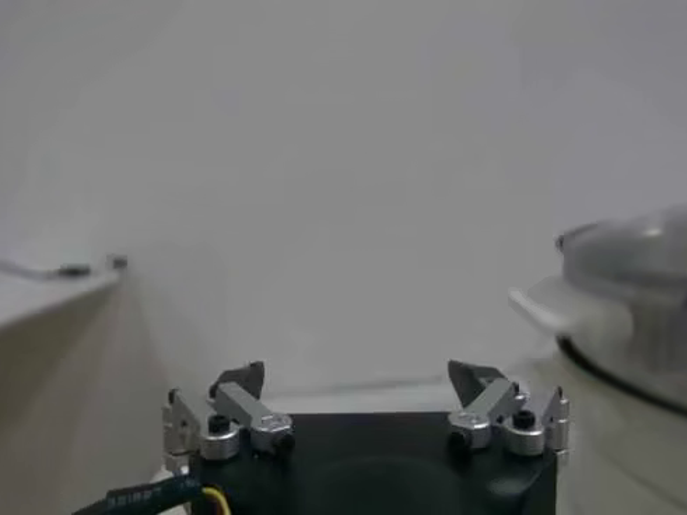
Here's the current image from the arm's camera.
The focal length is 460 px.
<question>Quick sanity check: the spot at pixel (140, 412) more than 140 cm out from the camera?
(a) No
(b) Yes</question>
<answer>(a)</answer>
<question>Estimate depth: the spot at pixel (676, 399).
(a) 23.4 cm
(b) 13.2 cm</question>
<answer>(a)</answer>
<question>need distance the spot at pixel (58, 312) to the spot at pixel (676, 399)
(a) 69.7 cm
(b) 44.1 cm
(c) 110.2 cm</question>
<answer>(a)</answer>
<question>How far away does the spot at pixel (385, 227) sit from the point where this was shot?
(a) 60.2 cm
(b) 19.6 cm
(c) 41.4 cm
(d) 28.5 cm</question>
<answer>(a)</answer>
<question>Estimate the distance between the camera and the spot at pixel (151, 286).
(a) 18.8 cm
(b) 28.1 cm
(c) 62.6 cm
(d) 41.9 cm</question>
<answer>(c)</answer>
